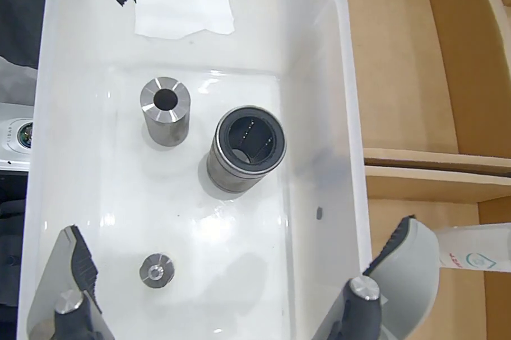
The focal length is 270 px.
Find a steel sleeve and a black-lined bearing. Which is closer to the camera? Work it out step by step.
Steel sleeve: at (165, 112), depth ≈ 20.2 cm
Black-lined bearing: at (242, 147), depth ≈ 23.7 cm
Comparison: 20.2 < 23.7
Answer: steel sleeve
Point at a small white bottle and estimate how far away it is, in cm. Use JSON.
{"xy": [497, 253], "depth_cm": 19.5}
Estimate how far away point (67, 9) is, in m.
0.16
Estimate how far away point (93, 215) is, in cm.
22.9
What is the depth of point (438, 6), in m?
0.31
